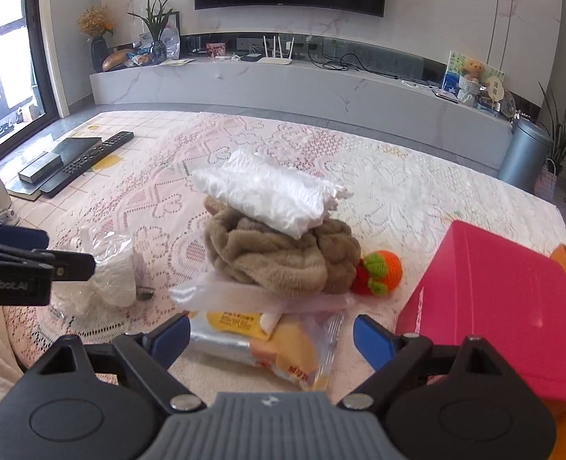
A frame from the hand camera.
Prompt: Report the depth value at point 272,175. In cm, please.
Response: 26.8 centimeters.

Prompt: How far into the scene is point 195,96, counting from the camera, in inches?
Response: 70.0 inches.

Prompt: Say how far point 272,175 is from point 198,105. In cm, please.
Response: 181.3 centimeters.

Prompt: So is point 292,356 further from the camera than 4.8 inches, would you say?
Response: Yep.

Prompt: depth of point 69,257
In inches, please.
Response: 5.9 inches.

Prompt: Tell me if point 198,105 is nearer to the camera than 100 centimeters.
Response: Nope.

